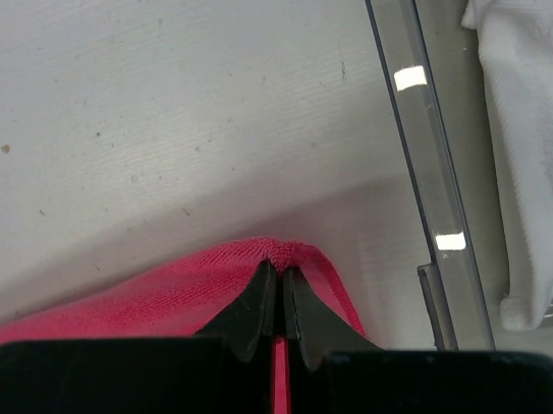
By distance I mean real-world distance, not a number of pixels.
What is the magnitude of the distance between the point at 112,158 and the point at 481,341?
0.822 feet

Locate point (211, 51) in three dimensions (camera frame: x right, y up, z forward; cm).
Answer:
(-3.6, 8.6, 22.5)

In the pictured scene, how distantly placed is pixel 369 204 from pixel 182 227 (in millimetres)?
116

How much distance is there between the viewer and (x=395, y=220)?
0.225 metres

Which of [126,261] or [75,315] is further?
[126,261]

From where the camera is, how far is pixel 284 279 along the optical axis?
12.2 centimetres

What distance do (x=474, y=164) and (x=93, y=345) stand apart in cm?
21.5

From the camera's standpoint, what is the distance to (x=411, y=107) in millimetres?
209

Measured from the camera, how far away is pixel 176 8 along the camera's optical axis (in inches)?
8.79

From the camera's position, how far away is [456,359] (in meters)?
0.032

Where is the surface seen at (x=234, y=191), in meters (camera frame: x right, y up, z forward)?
(-0.025, 0.009, 0.241)

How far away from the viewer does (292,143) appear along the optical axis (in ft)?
0.745

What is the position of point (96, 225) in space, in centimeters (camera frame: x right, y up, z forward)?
(-12.0, -1.2, 26.7)

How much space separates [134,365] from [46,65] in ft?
0.884

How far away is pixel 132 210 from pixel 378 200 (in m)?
0.153

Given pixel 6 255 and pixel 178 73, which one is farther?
pixel 6 255

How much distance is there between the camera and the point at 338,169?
0.739ft

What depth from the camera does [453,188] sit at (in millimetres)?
214

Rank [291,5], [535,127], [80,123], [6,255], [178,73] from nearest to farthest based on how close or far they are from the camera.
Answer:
[535,127] → [291,5] → [178,73] → [80,123] → [6,255]

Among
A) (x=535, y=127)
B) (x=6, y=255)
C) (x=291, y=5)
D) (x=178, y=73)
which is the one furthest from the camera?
(x=6, y=255)

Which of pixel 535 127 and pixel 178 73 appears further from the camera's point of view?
pixel 178 73

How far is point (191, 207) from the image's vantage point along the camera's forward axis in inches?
9.81
